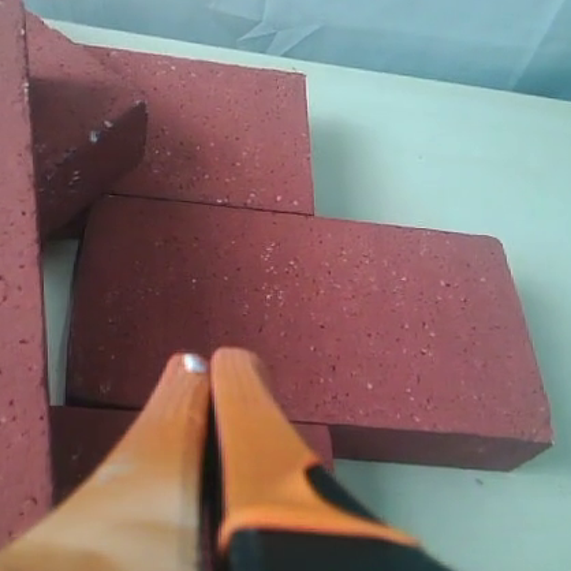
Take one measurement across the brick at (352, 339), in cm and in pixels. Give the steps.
Actual size ≈ 23.6 cm
Opposite edges: (74, 309), (534, 359)
Size in pixels = √((534 − 74)² + (359 − 309)²) = 463 px
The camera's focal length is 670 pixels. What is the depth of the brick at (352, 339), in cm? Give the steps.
Distance from the camera = focal length × actual size ÷ size in pixels = 670 × 23.6 ÷ 463 = 34.2 cm
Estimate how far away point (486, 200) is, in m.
0.48
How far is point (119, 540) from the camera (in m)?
0.06
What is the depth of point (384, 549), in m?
0.06
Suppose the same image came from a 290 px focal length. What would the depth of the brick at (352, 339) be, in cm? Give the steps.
Distance from the camera = focal length × actual size ÷ size in pixels = 290 × 23.6 ÷ 463 = 14.8 cm
